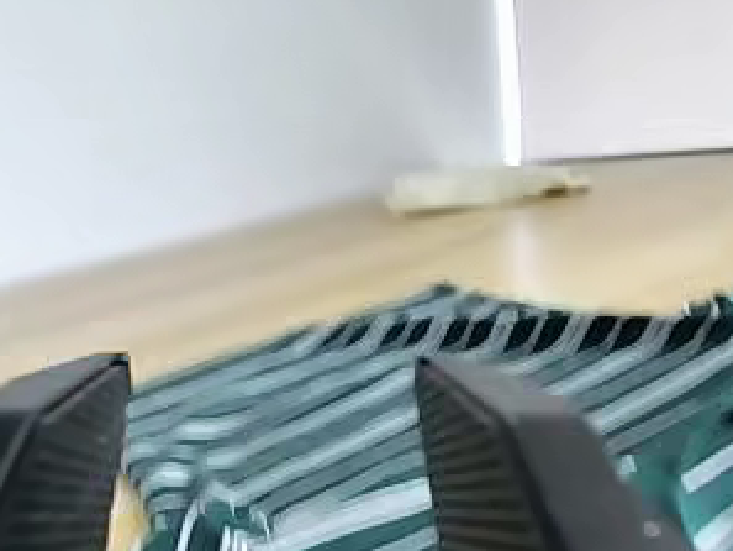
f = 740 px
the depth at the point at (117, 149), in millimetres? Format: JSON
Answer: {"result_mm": 769}
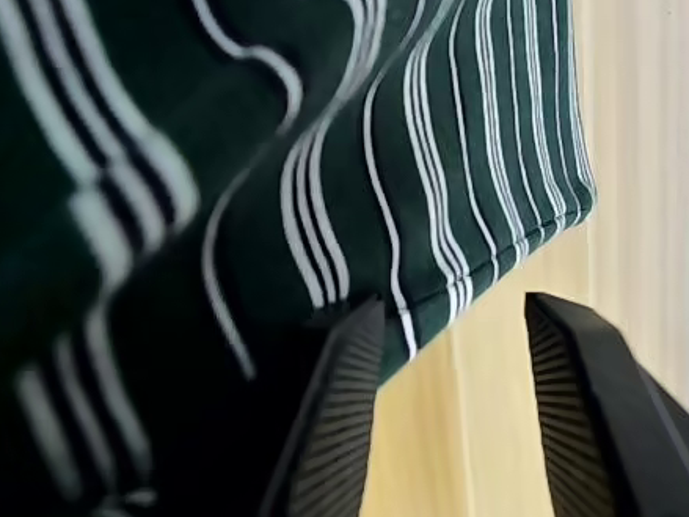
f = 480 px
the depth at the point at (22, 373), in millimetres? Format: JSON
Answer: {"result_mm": 73}
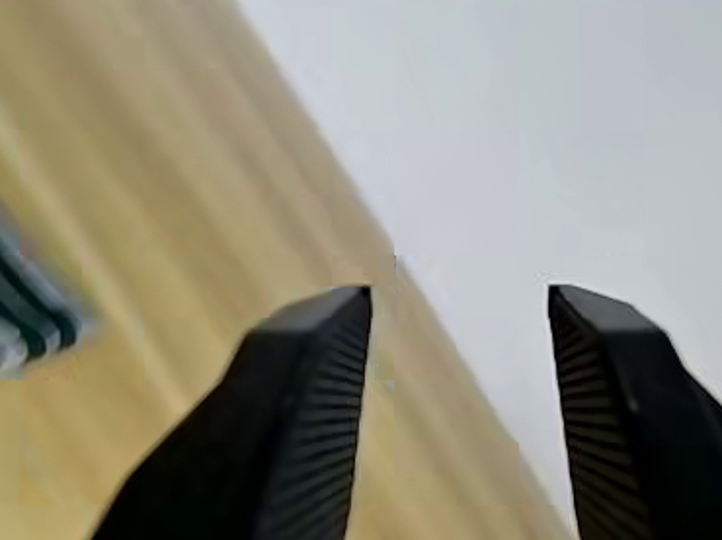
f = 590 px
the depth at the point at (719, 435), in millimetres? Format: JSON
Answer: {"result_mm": 60}
